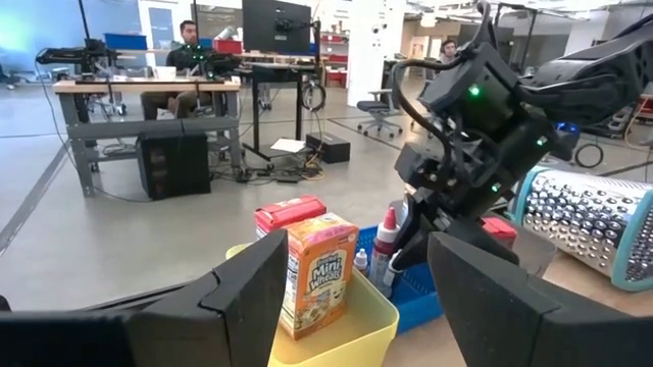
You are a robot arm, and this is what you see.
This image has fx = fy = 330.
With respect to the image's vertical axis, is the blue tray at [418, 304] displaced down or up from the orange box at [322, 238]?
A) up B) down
B
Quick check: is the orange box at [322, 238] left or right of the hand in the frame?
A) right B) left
B
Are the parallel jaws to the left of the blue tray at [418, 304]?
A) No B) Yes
B
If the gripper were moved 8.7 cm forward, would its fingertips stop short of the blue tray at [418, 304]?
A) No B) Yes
B
